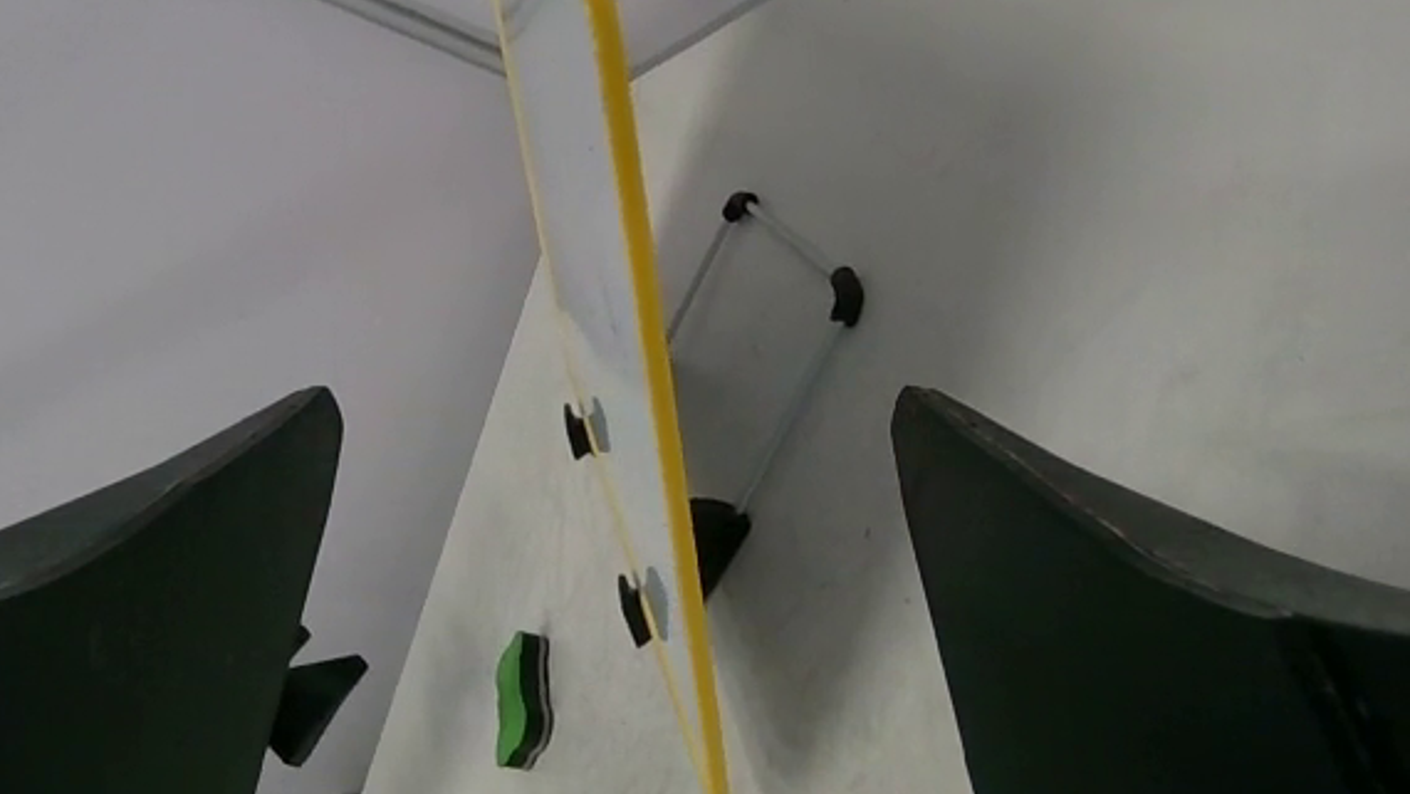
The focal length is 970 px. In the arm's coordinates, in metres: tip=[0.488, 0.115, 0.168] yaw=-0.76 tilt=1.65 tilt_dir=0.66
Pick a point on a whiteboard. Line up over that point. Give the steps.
Whiteboard: at (577, 35)
Going straight down, the gripper lands at: (1298, 651)
Error right in the picture ≈ 0.006 m, ignoring height (the point only appears left of the landing spot because of the viewpoint)
Error up in the picture ≈ 0.109 m
Picture right, in the arm's axes = (cos(yaw), sin(yaw)) = (cos(-0.76), sin(-0.76)) = (0.725, -0.689)
Picture up, in the arm's axes = (-sin(yaw), cos(yaw)) = (0.689, 0.725)
Move = error right × picture right + error up × picture up = 0.006 × (0.725, -0.689) + 0.109 × (0.689, 0.725) = (0.079, 0.075) m
Target = tip + move = (0.488, 0.115) + (0.079, 0.075) = (0.567, 0.190) m
Distance to move = √(0.079² + 0.075²) = 0.109 m
Lined up before the move (within 0.02 m)? 0.109 ≥ 0.02, so no
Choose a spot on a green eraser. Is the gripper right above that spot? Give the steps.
Green eraser: at (523, 666)
Going straight down, the gripper lands at: (1298, 651)
Error right in the picture ≈ -0.389 m
Error up in the picture ≈ 0.180 m
Picture right, in the arm's axes = (cos(yaw), sin(yaw)) = (cos(-0.76), sin(-0.76)) = (0.725, -0.689)
Picture up, in the arm's axes = (-sin(yaw), cos(yaw)) = (0.689, 0.725)
Move = error right × picture right + error up × picture up = -0.389 × (0.725, -0.689) + 0.180 × (0.689, 0.725) = (-0.158, 0.399) m
Target = tip + move = (0.488, 0.115) + (-0.158, 0.399) = (0.330, 0.514) m
Distance to move = √((-0.158)² + 0.399²) = 0.429 m
Lined up (within 0.02 m)? 0.429 ≥ 0.02, so no
